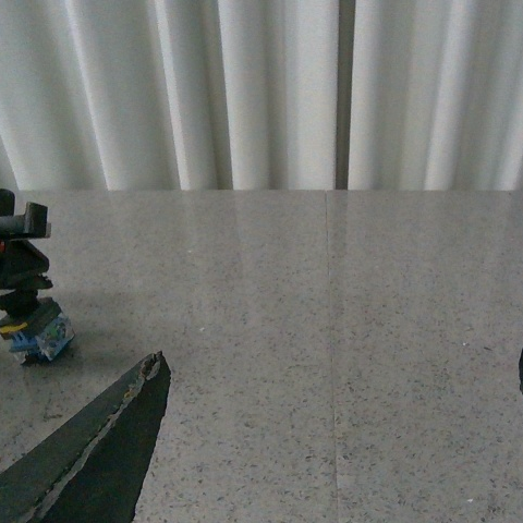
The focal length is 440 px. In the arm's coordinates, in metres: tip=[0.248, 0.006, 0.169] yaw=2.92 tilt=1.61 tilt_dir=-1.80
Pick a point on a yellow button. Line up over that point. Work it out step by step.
Yellow button: at (36, 333)
Going straight down, the gripper lands: below the picture
Gap right in the picture ≈ -0.198 m
Gap up in the picture ≈ 0.176 m
Picture right, in the arm's axes = (cos(yaw), sin(yaw)) = (cos(2.92), sin(2.92)) = (-0.976, 0.220)
Picture up, in the arm's axes = (-sin(yaw), cos(yaw)) = (-0.220, -0.976)
Move = gap right × picture right + gap up × picture up = -0.198 × (-0.976, 0.220) + 0.176 × (-0.220, -0.976) = (0.155, -0.215) m
Goal = tip + move = (0.248, 0.006) + (0.155, -0.215) = (0.403, -0.209) m
Distance to move = √(0.155² + (-0.215)²) = 0.265 m
Lined up already (within 0.02 m)? 0.265 ≥ 0.02, so no
